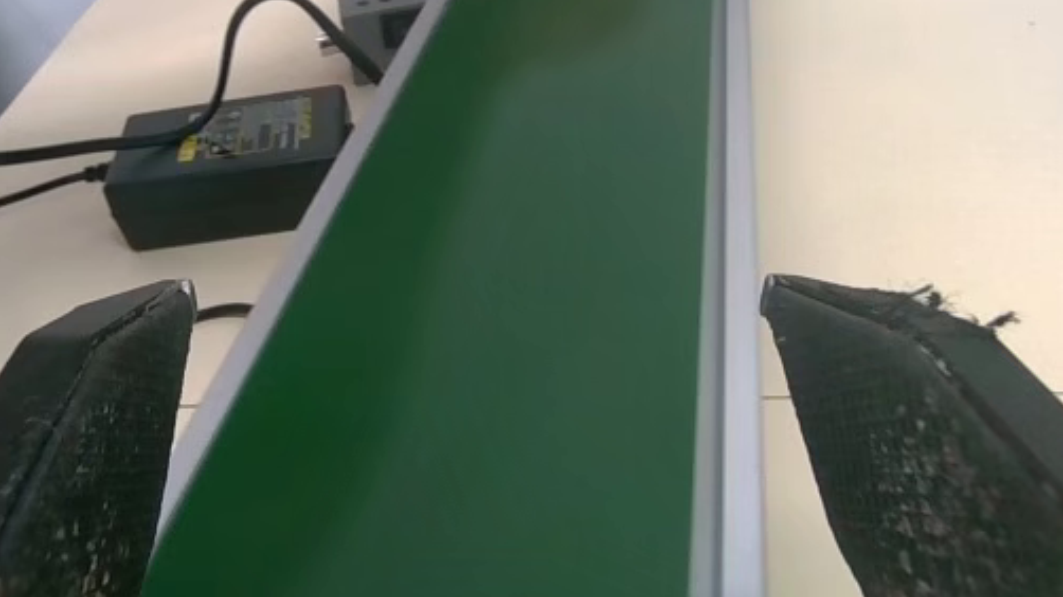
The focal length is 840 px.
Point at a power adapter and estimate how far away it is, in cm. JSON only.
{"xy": [240, 178], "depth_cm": 32.6}
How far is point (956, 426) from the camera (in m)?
0.067
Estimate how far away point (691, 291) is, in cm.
16.3
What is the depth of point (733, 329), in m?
0.154
